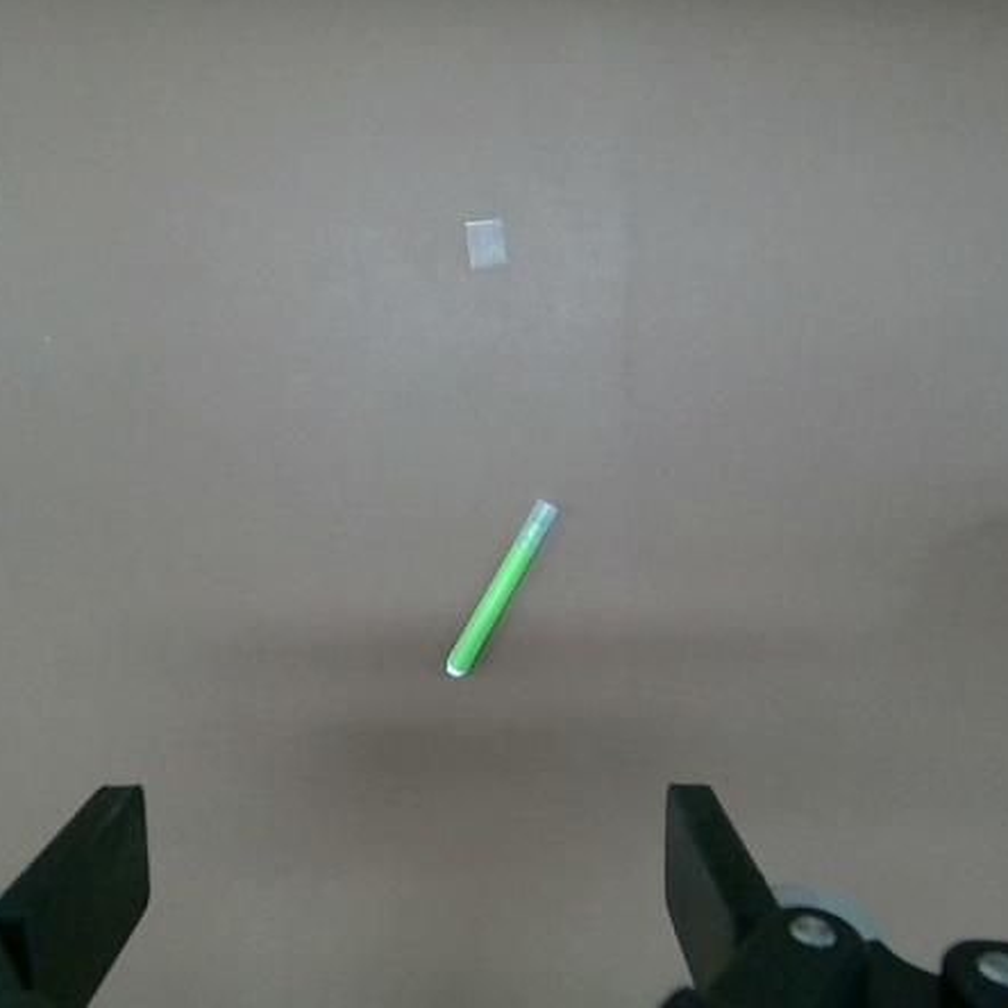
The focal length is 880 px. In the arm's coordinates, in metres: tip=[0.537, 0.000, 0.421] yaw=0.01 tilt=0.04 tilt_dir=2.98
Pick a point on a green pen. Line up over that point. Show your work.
Green pen: pixel (543, 514)
Where the gripper would land: (475, 514)
Error right in the image ≈ 0.045 m
Error up in the image ≈ 0.000 m
Image right, in the arm's axes = (cos(yaw), sin(yaw)) = (cos(0.01), sin(0.01)) = (1.000, 0.010)
Image up, in the arm's axes = (-sin(yaw), cos(yaw)) = (-0.010, 1.000)
Move = error right × image right + error up × image up = 0.045 × (1.000, 0.010) + 0.000 × (-0.010, 1.000) = (0.045, 0.000) m
Goal = tip + move = (0.537, 0.000) + (0.045, 0.000) = (0.582, 0.000) m
Length of the move = √(0.045² + 0.000²) = 0.045 m
Lined up already (within 0.02 m)? 0.045 ≥ 0.02, so no
